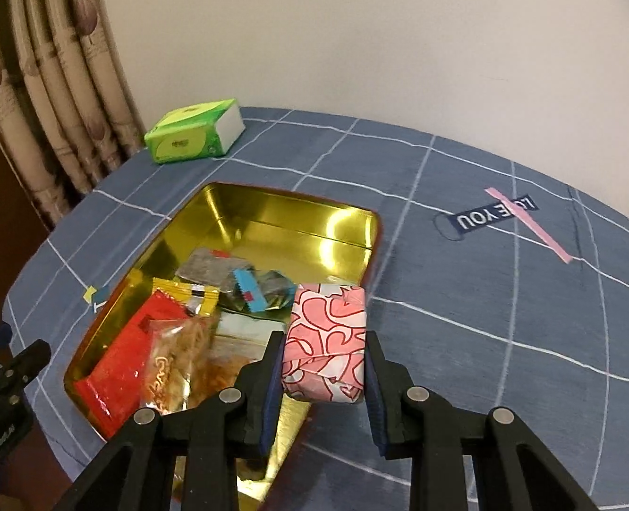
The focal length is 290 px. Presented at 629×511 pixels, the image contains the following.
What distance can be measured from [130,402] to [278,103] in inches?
20.43

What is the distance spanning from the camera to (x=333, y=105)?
447 mm

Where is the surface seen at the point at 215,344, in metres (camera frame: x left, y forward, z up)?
(0.071, 0.192, -0.063)

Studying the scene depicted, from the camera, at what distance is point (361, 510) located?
0.421ft

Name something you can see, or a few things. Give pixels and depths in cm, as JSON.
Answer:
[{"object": "blue grid-patterned tablecloth", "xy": [536, 322], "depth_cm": 19.4}]

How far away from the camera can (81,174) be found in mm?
644

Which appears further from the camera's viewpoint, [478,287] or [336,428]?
[478,287]

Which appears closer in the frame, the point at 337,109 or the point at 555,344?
the point at 555,344

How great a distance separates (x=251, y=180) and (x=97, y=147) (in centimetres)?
71.6

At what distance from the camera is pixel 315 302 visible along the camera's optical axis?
0.385 feet

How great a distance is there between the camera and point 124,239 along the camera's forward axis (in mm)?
305

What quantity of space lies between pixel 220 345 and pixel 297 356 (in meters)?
0.111

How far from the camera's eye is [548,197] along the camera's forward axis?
292 millimetres

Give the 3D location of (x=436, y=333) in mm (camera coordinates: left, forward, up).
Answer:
(-93, 204, -60)

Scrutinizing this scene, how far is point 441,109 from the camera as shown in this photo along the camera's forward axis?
14.27 inches

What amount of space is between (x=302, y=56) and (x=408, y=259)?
38.4cm

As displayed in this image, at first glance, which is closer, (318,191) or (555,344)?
(555,344)

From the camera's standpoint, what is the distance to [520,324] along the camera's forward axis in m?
0.196
